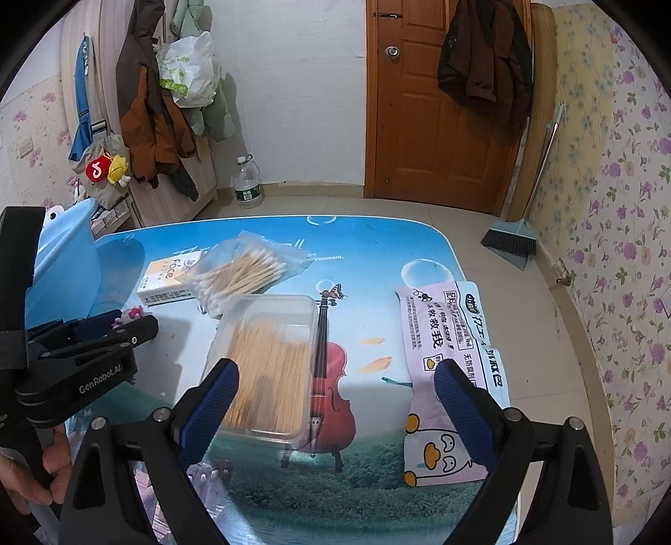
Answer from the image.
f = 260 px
Which is closer to the camera if you compare the toy at x=131, y=313 and the surface at x=501, y=157?
Options: the surface at x=501, y=157 | the toy at x=131, y=313
the toy at x=131, y=313
What is the distance between the camera and the surface at x=267, y=172?
Options: 145.6 centimeters | 94.9 centimeters
145.6 centimeters
What's the distance from my viewpoint to the pink-white packet at x=432, y=328?
Options: 16.4 centimeters | 3.5 centimeters | 5.9 centimeters | 9.8 centimeters
16.4 centimeters
